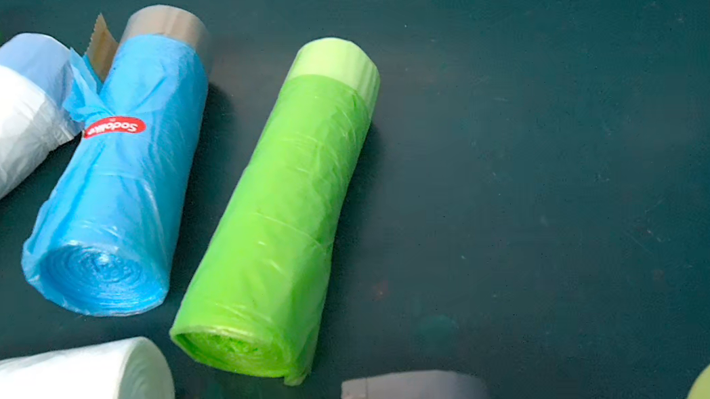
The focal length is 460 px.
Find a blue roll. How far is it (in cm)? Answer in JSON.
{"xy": [100, 246], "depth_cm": 16.3}
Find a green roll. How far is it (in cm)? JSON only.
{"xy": [244, 328], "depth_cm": 14.4}
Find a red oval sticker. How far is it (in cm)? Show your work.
Pixel: (122, 122)
Edges: (87, 128), (144, 123)
Size in the image = √((144 - 87)² + (128 - 123)²) = 57 px
True size ≈ 2.3 cm
Depth = focal length × true size / size in the image = 460 × 2.3 / 57 = 18.6 cm
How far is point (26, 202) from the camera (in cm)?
22.5
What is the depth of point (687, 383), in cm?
16.7
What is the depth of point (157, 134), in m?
0.196
